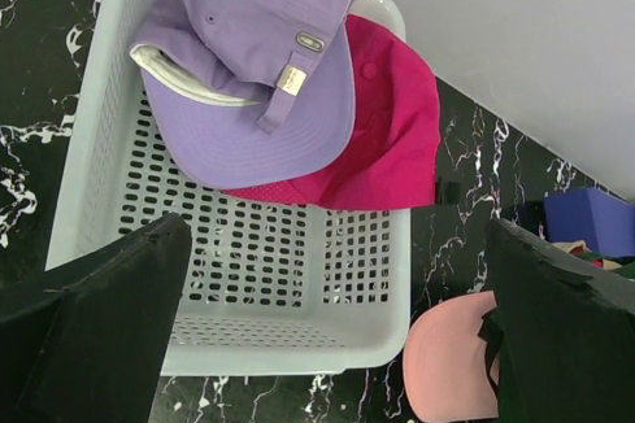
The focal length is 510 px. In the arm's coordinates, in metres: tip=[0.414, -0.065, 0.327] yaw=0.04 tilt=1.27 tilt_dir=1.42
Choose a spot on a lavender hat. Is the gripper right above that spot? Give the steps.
Lavender hat: pixel (242, 51)
Going straight down, the gripper lands at: (127, 300)
Offset right in the picture ~ 0.039 m
Offset up in the picture ~ 0.190 m
Picture right, in the arm's axes = (cos(yaw), sin(yaw)) = (cos(0.04), sin(0.04)) = (0.999, 0.040)
Picture up, in the arm's axes = (-sin(yaw), cos(yaw)) = (-0.040, 0.999)
Move = offset right * picture right + offset up * picture up = 0.039 * (0.999, 0.040) + 0.190 * (-0.040, 0.999) = (0.031, 0.191) m
New position = tip + move = (0.414, -0.065) + (0.031, 0.191) = (0.445, 0.126) m
Distance to move = sqrt(0.031**2 + 0.191**2) = 0.193 m
Lined up (within 0.02 m)? 0.193 >= 0.02, so no
